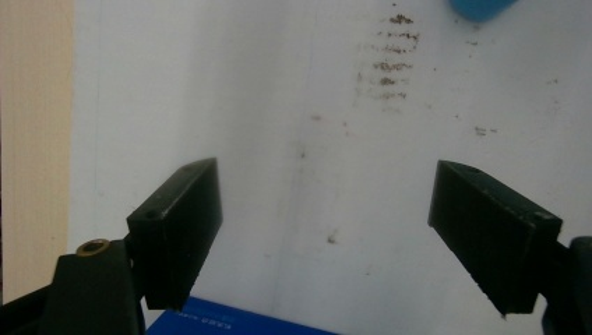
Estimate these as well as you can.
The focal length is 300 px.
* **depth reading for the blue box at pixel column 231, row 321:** 264 mm
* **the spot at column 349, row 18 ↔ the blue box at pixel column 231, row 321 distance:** 268 mm
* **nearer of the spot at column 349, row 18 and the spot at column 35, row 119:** The spot at column 349, row 18
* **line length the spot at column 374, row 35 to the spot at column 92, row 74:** 237 mm
